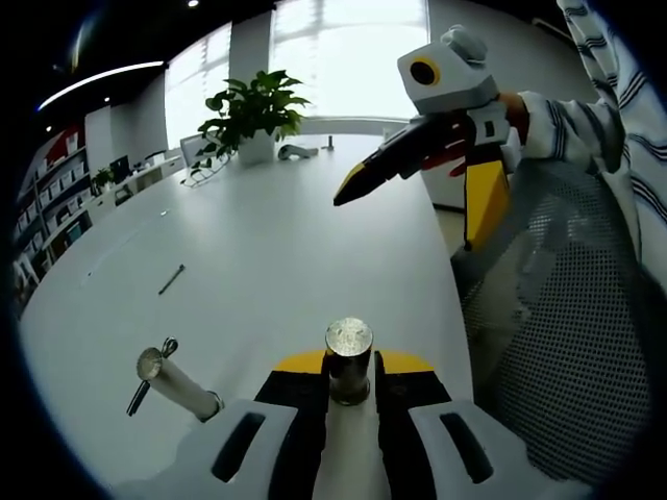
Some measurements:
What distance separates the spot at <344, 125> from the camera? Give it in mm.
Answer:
2035 millimeters
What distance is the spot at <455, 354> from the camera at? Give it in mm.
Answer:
140 millimeters
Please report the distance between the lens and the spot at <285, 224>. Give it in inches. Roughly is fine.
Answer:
12 inches
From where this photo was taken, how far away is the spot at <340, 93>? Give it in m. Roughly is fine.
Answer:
1.87 meters
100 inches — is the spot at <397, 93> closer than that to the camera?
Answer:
Yes
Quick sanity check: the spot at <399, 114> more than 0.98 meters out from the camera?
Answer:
Yes
